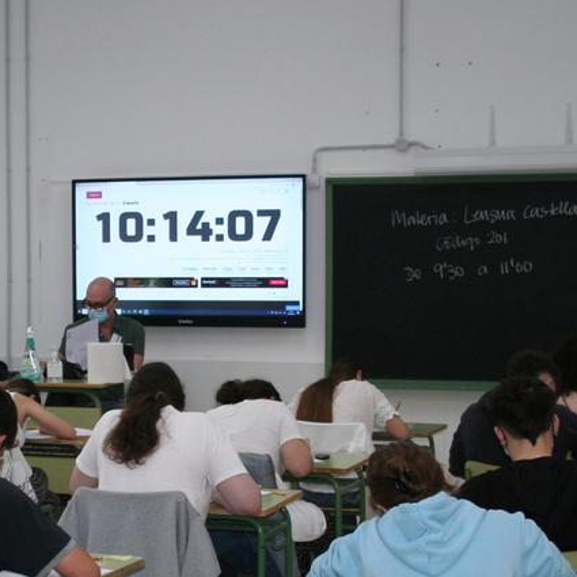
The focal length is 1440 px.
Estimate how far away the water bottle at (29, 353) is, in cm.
820.3
